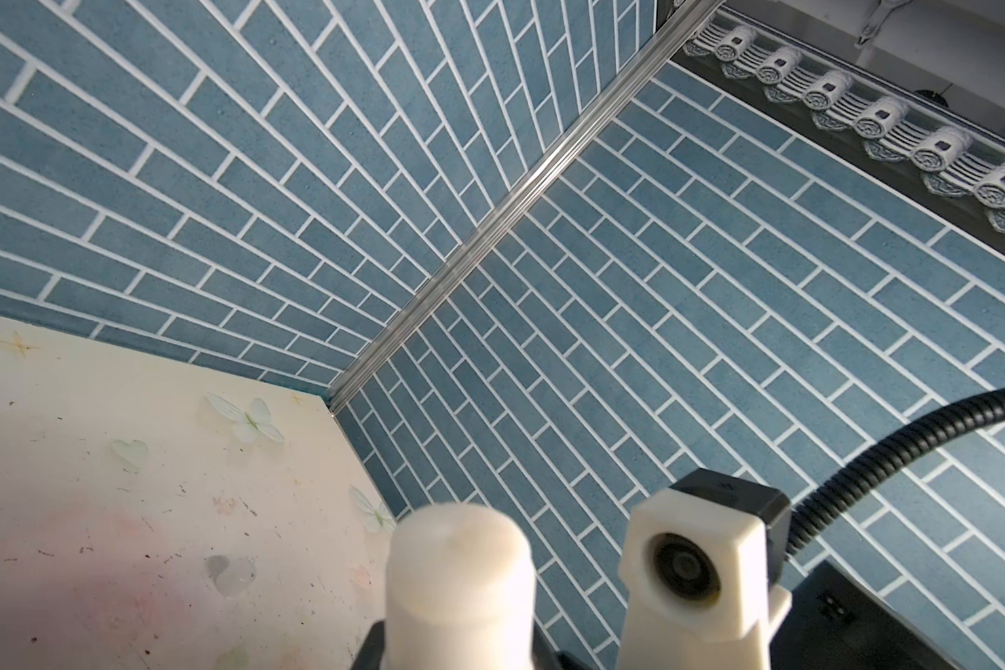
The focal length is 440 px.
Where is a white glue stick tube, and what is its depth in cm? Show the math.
Location: (460, 578)
Edge pixels: (385, 622), (532, 622)
Apparent size = 532 - 385 = 147 px
Actual size ~ 2.2 cm
Depth = focal length * actual size / apparent size = 440 * 2.2 / 147 = 6.6 cm
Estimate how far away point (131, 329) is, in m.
0.542
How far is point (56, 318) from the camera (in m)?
0.481
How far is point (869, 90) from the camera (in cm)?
61.7
